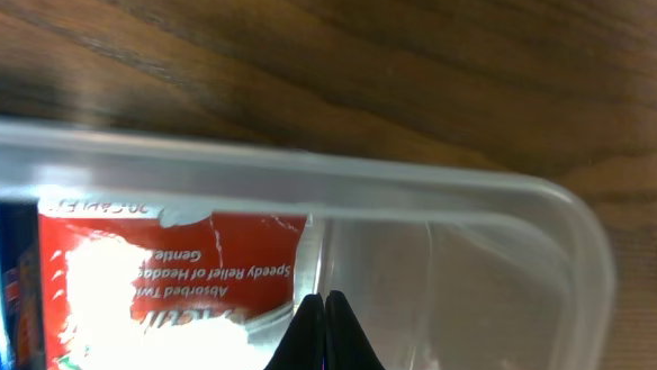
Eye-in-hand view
- pixel (x=386, y=240) distance from viewpoint: 156 millimeters
- straight-line distance pixel (x=473, y=263) to pixel (x=435, y=357): 50 millimeters
- real distance pixel (x=321, y=140) to pixel (x=600, y=229): 160 millimeters
- depth at pixel (x=600, y=229): 192 millimeters
- depth separation pixel (x=235, y=10) to pixel (x=435, y=357): 56 millimeters
- d(pixel (x=567, y=335), pixel (x=386, y=240)): 131 millimeters
